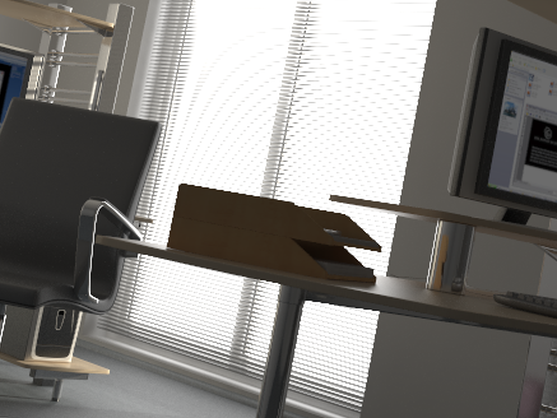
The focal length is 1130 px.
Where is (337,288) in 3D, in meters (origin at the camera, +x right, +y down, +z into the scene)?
(0.09, 0.12, 1.73)

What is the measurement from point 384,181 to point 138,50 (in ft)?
5.96

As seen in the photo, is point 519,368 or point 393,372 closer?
point 519,368

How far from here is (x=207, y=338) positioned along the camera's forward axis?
17.8ft

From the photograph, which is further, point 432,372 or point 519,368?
point 432,372

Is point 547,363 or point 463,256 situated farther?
point 547,363

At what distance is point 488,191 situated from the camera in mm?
2436

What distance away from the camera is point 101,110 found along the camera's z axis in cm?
468

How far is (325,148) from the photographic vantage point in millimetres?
5005

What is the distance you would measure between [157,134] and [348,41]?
1836mm

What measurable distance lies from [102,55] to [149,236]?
1553mm

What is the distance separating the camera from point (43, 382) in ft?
15.3

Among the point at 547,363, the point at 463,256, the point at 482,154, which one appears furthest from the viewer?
the point at 547,363

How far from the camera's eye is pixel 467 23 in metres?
4.43

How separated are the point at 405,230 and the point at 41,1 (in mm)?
3010

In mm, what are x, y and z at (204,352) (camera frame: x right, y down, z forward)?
(-339, 669, 5405)

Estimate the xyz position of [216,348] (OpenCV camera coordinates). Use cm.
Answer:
(-29, 66, 551)

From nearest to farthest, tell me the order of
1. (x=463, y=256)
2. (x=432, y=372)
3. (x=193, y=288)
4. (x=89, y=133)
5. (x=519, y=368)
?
1. (x=463, y=256)
2. (x=89, y=133)
3. (x=519, y=368)
4. (x=432, y=372)
5. (x=193, y=288)

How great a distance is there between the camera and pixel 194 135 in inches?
233

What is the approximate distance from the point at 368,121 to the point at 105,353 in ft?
6.09

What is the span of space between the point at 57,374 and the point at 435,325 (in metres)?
1.42

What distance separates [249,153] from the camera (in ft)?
18.3

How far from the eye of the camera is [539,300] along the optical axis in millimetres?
1965
